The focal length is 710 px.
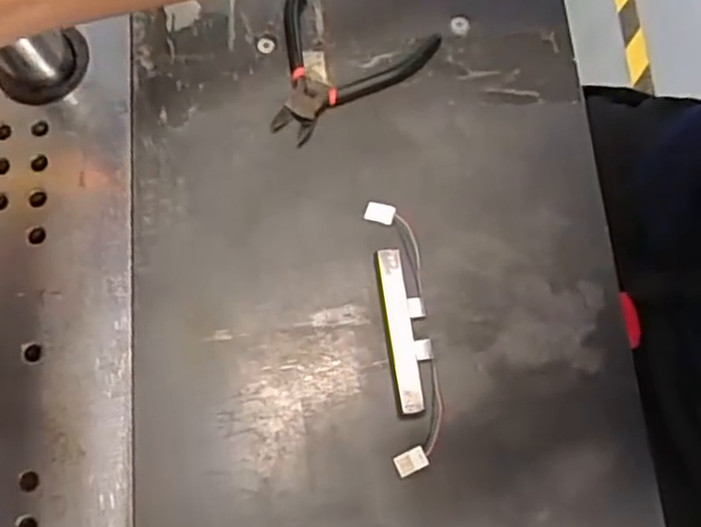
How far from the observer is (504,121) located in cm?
46.2

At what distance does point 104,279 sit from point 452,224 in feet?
0.716

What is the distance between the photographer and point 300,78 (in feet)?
1.523

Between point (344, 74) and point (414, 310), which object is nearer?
point (414, 310)

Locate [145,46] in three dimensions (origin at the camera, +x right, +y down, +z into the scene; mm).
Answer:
(-138, -146, 476)

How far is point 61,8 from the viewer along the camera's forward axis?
1.127 feet

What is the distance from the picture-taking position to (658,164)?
0.568 meters

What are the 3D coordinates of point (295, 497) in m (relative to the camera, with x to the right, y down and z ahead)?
(-0.031, 0.133, 0.402)

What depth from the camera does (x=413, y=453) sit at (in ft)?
1.328

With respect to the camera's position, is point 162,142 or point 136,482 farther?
point 162,142

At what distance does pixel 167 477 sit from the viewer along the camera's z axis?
405 millimetres

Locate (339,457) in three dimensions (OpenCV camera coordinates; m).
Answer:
(-0.007, 0.112, 0.407)

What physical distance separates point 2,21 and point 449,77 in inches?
10.60

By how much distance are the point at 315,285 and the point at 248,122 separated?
0.388 ft

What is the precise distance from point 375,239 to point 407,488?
0.149 m

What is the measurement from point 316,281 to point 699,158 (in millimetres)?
329

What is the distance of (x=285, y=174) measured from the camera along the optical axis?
0.451 m

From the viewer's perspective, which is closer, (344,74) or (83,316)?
(83,316)

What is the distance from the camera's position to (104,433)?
41.2 centimetres

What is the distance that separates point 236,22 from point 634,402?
0.353 meters

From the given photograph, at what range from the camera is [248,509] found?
401 mm
